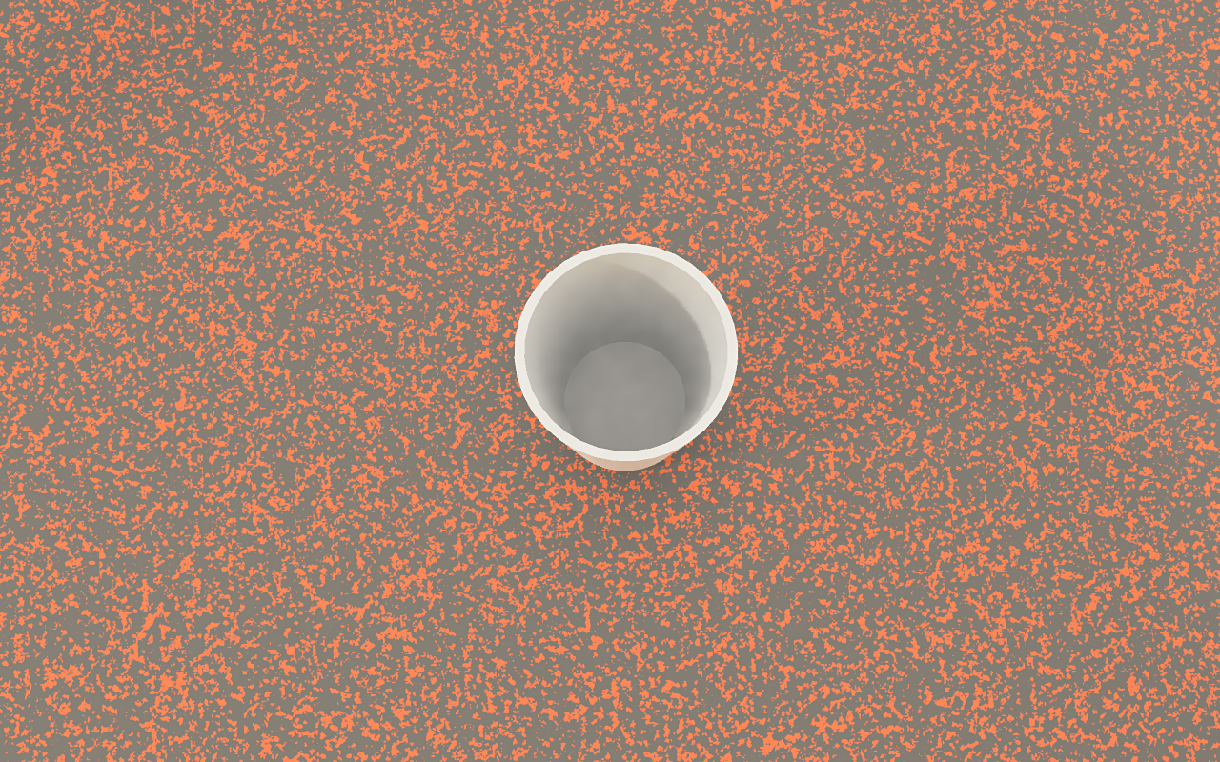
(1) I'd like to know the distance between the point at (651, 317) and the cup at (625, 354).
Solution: Approximately 0.029 m
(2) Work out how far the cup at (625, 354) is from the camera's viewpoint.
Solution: Approximately 0.665 m
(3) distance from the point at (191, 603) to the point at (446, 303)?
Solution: Approximately 0.133 m
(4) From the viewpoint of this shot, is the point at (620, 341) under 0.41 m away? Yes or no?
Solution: No
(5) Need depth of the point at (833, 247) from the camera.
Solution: Approximately 0.677 m
